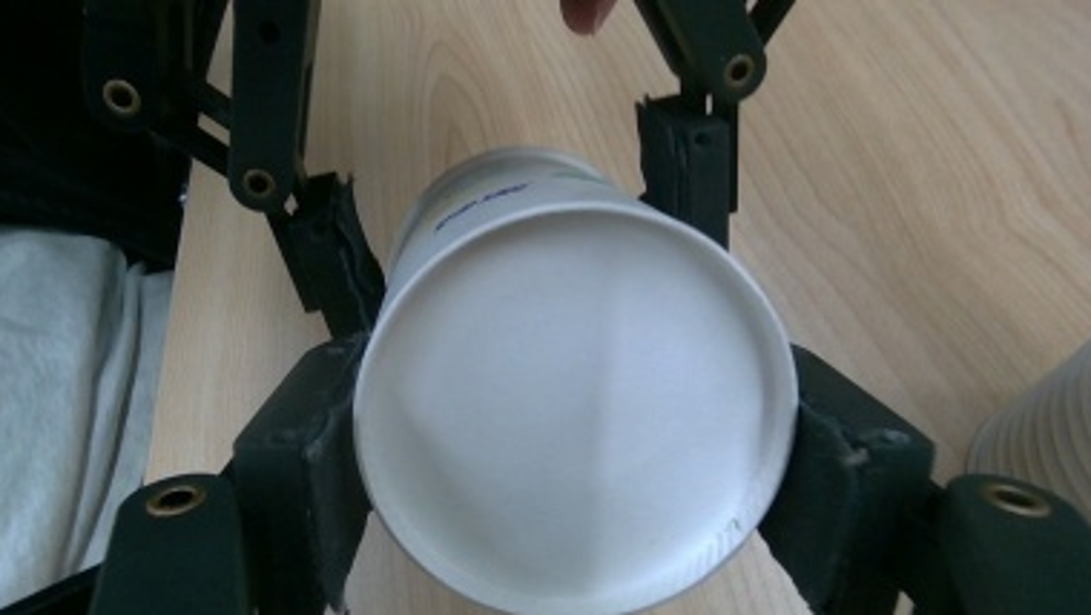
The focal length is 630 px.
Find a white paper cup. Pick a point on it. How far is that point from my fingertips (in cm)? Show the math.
Where the fingertips would meet: at (550, 381), depth ≈ 11.2 cm
White paper cup: at (575, 395), depth ≈ 7.3 cm
Ahead = object depth - fingertip depth = 7.3 - 11.2 = -3.9 cm
Right of the fingertips ≈ 0.0 cm
Down from the fingertips ≈ -0.1 cm
Straight-line distance = sqrt(ahead^2 + right^2 + down^2) = sqrt((-3.9)^2 + 0.0^2 + (-0.1)^2) = 3.9 cm
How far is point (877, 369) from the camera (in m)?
0.190
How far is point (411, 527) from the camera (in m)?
0.076
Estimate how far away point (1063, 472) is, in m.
0.133
